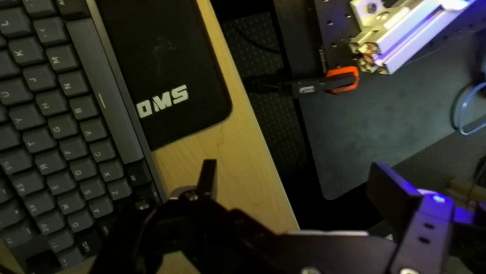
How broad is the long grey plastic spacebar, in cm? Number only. 1.8
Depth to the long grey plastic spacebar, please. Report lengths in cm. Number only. 20.2
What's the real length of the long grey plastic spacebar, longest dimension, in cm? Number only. 11.4
